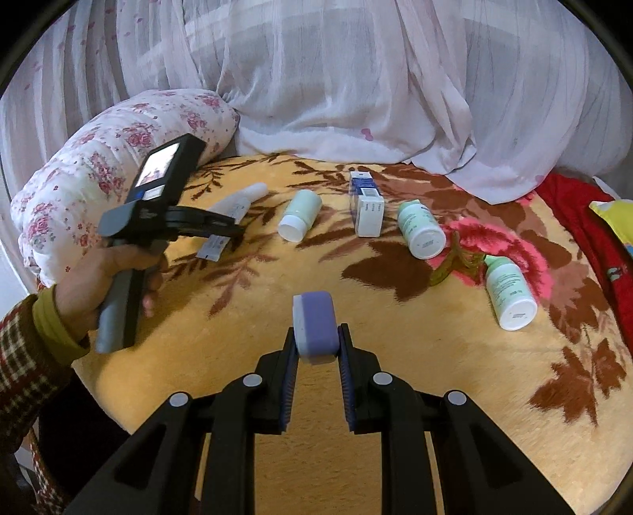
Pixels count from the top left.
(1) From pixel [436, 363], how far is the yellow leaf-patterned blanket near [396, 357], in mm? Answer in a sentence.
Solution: Measured in 3D, the distance from pixel [436, 363] to the yellow leaf-patterned blanket near [396, 357] is 35 millimeters.
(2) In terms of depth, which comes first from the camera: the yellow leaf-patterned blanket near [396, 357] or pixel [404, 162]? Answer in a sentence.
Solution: From the camera's viewpoint, the closer of the yellow leaf-patterned blanket near [396, 357] and pixel [404, 162] is the yellow leaf-patterned blanket near [396, 357].
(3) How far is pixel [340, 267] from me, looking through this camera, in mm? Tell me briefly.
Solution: The picture puts pixel [340, 267] at a depth of 280 millimeters.
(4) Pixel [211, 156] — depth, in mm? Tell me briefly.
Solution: The distance from the camera to pixel [211, 156] is 593 millimeters.
